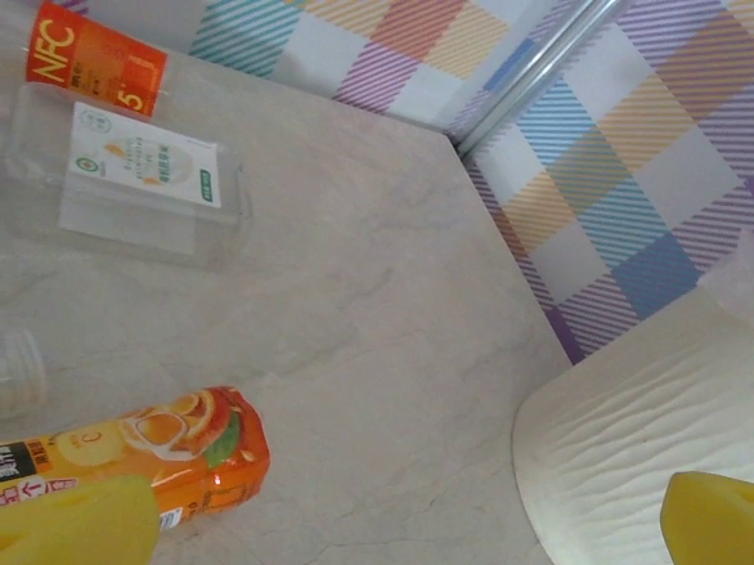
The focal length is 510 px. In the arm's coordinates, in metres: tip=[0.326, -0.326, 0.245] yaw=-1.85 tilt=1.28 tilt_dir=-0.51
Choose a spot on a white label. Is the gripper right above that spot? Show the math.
White label: pixel (142, 175)
Spot straight below the gripper: below the picture
Offset right in the picture ≈ -0.081 m
Offset up in the picture ≈ 0.236 m
Picture right, in the arm's axes = (cos(yaw), sin(yaw)) = (cos(-1.85), sin(-1.85)) = (-0.276, -0.961)
Picture up, in the arm's axes = (-sin(yaw), cos(yaw)) = (0.961, -0.276)
Move = offset right · picture right + offset up · picture up = -0.081 · (-0.276, -0.961) + 0.236 · (0.961, -0.276) = (0.249, 0.013) m
Target = tip + move = (0.326, -0.326) + (0.249, 0.013) = (0.575, -0.313) m
Length of the move = √(0.249² + 0.013²) = 0.249 m
Lined up (within 0.02 m)? 0.249 ≥ 0.02, so no
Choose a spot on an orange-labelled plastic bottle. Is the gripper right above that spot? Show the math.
Orange-labelled plastic bottle: pixel (167, 451)
Spot straight below the gripper: below the picture
Offset right in the picture ≈ -0.013 m
Offset up in the picture ≈ 0.071 m
Picture right, in the arm's axes = (cos(yaw), sin(yaw)) = (cos(-1.85), sin(-1.85)) = (-0.276, -0.961)
Picture up, in the arm's axes = (-sin(yaw), cos(yaw)) = (0.961, -0.276)
Move = offset right · picture right + offset up · picture up = -0.013 · (-0.276, -0.961) + 0.071 · (0.961, -0.276) = (0.072, -0.007) m
Target = tip + move = (0.326, -0.326) + (0.072, -0.007) = (0.398, -0.333) m
Length of the move = √(0.072² + (-0.007)²) = 0.072 m
Lined up (within 0.02 m)? 0.072 ≥ 0.02, so no
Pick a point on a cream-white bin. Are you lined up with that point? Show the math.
Cream-white bin: pixel (645, 451)
Spot straight below the gripper: below the picture
Offset right in the picture ≈ 0.280 m
Offset up in the picture ≈ 0.133 m
Picture right, in the arm's axes = (cos(yaw), sin(yaw)) = (cos(-1.85), sin(-1.85)) = (-0.276, -0.961)
Picture up, in the arm's axes = (-sin(yaw), cos(yaw)) = (0.961, -0.276)
Move = offset right · picture right + offset up · picture up = 0.280 · (-0.276, -0.961) + 0.133 · (0.961, -0.276) = (0.051, -0.306) m
Target = tip + move = (0.326, -0.326) + (0.051, -0.306) = (0.377, -0.632) m
Length of the move = √(0.051² + (-0.306)²) = 0.310 m
Lined up (within 0.02 m)? 0.310 ≥ 0.02, so no
